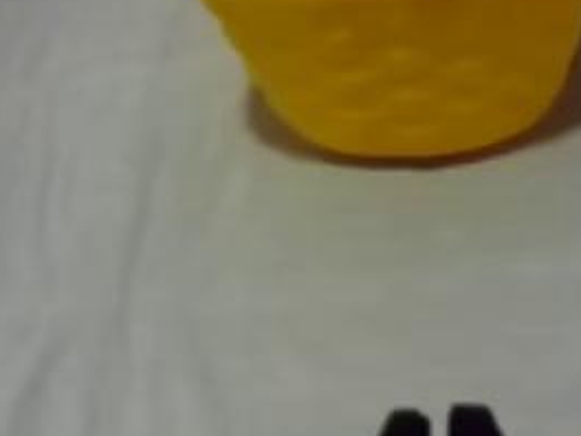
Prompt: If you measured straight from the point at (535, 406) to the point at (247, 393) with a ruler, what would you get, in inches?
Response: about 4.2 inches

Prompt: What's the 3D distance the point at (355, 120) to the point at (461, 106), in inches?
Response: about 1.8 inches

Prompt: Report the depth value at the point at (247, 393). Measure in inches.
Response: about 12.4 inches

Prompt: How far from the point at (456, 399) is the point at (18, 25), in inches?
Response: about 16.5 inches

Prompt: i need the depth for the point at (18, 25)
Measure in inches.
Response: about 22.3 inches

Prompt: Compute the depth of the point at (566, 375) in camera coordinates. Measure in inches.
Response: about 11.4 inches

